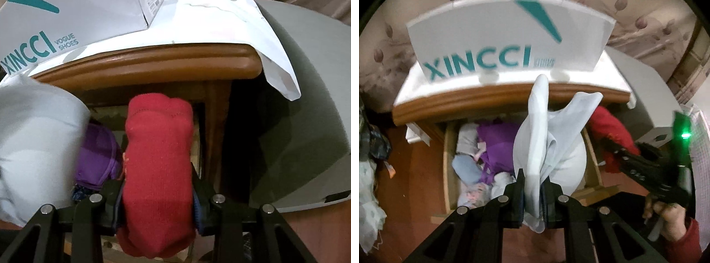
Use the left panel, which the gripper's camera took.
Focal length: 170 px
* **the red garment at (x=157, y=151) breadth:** 3.8 cm.
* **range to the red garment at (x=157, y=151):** 9.5 cm.
